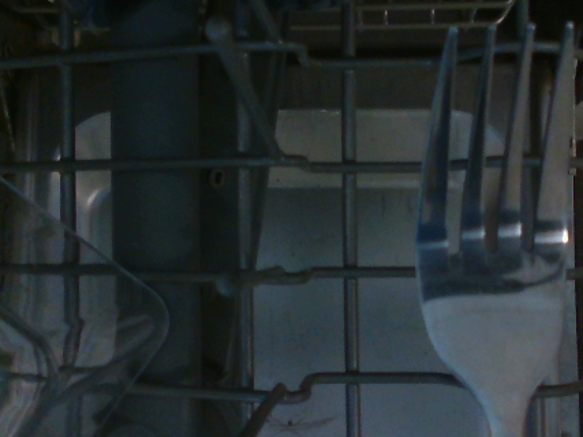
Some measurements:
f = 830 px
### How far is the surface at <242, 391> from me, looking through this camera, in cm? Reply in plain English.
The range from the camera to the surface at <242, 391> is 22.9 centimeters.

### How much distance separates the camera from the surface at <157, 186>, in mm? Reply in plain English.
The surface at <157, 186> appears at a camera distance of 242 millimeters.

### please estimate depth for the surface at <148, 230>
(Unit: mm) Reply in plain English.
From the lens, the surface at <148, 230> is about 243 millimeters away.

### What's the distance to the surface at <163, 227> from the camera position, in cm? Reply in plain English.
From the viewpoint of this photo, the surface at <163, 227> is 24.3 centimeters away.

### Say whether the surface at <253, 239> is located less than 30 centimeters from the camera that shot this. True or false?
True

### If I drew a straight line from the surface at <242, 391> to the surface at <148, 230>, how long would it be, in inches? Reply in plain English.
Measured point to point, the surface at <242, 391> and the surface at <148, 230> are 2.1 inches apart.

